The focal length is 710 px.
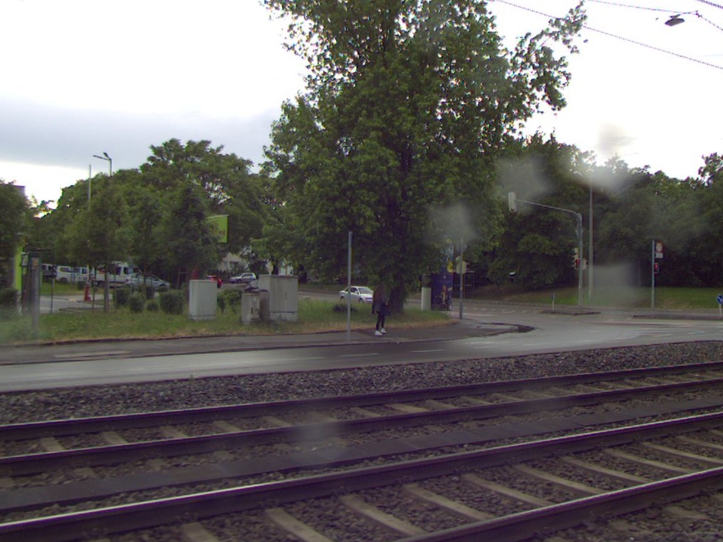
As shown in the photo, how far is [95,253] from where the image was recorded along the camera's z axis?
83.1 ft

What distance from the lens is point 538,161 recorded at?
62.2 m

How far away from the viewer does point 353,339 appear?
64.6 ft

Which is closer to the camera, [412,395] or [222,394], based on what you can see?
[222,394]

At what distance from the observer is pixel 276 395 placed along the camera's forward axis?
912 centimetres

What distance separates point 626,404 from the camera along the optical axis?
9.40m

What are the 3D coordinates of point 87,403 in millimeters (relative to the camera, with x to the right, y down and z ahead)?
(-3269, 1515, 8334)

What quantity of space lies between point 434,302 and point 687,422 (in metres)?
23.6

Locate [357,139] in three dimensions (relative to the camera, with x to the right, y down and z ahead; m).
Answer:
(-0.18, -4.80, 27.15)

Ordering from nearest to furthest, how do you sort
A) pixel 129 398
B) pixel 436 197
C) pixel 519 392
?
pixel 129 398 → pixel 519 392 → pixel 436 197

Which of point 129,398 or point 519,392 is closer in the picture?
point 129,398

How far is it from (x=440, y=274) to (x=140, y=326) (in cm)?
1610

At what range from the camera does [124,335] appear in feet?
59.8

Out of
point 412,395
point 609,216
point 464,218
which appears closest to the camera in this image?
point 412,395

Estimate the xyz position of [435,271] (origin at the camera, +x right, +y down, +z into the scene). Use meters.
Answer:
(3.28, 0.04, 32.20)

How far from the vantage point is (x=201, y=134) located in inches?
2693

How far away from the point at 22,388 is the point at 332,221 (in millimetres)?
18928

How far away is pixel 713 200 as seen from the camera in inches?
2057

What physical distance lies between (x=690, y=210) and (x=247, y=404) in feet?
168

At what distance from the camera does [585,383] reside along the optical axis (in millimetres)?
11892

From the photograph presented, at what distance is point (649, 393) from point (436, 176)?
14.3 m

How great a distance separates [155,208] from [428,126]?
2030 cm

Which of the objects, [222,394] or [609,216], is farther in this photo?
[609,216]
